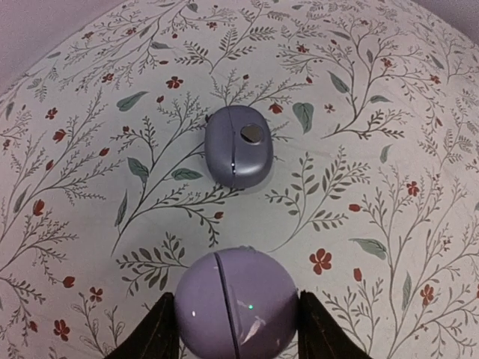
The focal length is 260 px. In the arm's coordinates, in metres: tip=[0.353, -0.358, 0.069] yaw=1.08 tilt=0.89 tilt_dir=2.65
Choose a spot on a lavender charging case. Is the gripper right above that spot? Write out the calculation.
Lavender charging case: pixel (236, 302)
Spot straight below the gripper: (238, 305)
Offset right in the image ≈ 0.000 m
Offset up in the image ≈ 0.002 m
Image right, in the arm's axes = (cos(yaw), sin(yaw)) = (cos(1.08), sin(1.08)) = (0.471, 0.882)
Image up, in the arm's axes = (-sin(yaw), cos(yaw)) = (-0.882, 0.471)
Move = offset right × image right + offset up × image up = 0.000 × (0.471, 0.882) + 0.002 × (-0.882, 0.471) = (-0.002, 0.001) m
New position = tip + move = (0.353, -0.358) + (-0.002, 0.001) = (0.351, -0.357) m
Distance to move = √((-0.002)² + 0.001²) = 0.002 m
Lined up (within 0.02 m)? 0.002 < 0.02, so yes
